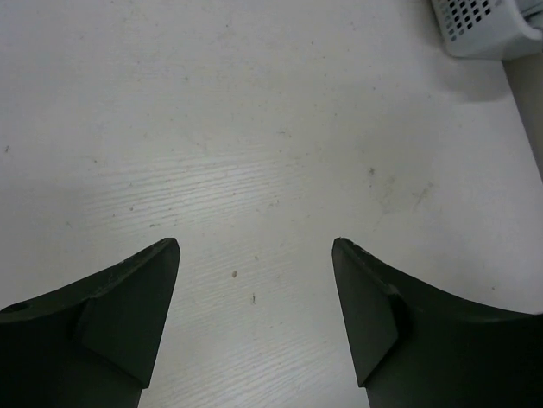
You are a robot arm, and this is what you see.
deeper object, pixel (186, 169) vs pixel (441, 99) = pixel (441, 99)
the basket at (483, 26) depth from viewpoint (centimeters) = 44.3
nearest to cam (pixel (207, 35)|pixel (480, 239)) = pixel (207, 35)
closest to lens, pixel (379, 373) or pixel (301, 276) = pixel (379, 373)
